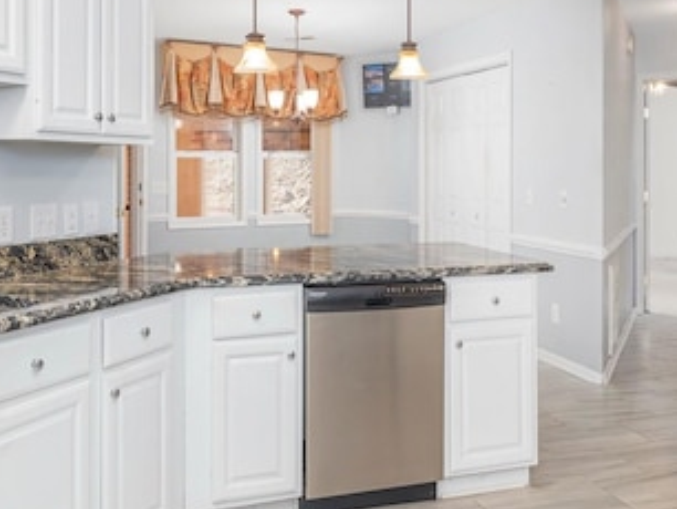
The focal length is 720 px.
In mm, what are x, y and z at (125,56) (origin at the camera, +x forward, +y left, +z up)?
(2654, 802, 748)

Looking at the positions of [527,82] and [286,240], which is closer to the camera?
[527,82]

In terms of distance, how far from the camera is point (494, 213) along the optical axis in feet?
18.3

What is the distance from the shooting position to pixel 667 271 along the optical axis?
9.31 metres

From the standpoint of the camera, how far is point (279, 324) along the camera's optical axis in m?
2.72

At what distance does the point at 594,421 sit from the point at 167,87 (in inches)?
167

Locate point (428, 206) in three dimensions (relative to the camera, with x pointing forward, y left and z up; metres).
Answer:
(6.59, -0.82, 0.45)

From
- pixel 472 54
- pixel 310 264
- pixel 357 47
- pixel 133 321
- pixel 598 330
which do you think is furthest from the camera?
pixel 357 47

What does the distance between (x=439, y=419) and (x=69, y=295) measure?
4.96 ft

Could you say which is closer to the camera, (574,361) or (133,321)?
(133,321)

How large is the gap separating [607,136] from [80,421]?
370 cm

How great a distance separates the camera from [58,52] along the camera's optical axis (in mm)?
2387

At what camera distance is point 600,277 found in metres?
4.53

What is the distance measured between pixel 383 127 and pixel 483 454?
4554 millimetres

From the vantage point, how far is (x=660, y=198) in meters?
10.0

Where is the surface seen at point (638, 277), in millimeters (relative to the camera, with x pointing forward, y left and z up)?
(6611, -2709, -187)

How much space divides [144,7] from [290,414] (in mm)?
1646

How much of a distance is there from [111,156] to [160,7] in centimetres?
246

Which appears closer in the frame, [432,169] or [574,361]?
[574,361]

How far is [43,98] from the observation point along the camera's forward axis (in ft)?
7.71

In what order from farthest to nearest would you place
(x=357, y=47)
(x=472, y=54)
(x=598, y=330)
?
(x=357, y=47) > (x=472, y=54) > (x=598, y=330)

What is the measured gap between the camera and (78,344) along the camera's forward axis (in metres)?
2.14

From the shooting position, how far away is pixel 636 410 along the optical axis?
4084 millimetres
